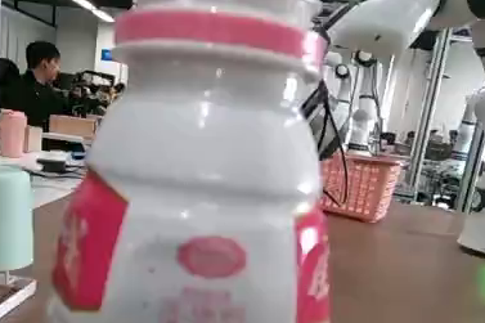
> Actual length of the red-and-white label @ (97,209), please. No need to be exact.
2 cm
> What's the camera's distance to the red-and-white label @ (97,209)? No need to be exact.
9 cm
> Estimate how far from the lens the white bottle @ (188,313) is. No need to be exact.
8 cm
